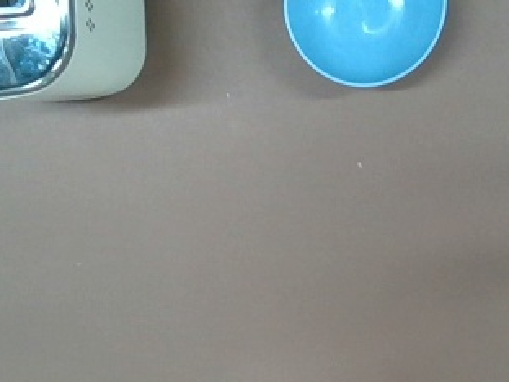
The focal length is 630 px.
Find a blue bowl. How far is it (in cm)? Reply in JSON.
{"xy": [364, 2], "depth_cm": 56.3}
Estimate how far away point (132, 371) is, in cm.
65.2
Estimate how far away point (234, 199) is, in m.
0.611
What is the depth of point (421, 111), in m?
0.588
